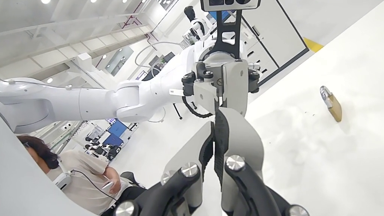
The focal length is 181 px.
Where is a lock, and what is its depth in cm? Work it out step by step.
Position in the image: (331, 104)
Endpoints: (321, 86), (342, 118)
Apparent span = √((342 - 321)² + (118 - 86)²) = 38 px
Actual span ≈ 6.4 cm
Depth = focal length × actual span / apparent span = 181 × 6.4 / 38 = 30.5 cm
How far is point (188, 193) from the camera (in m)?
0.083
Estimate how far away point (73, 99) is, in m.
0.429
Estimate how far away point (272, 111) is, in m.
0.473
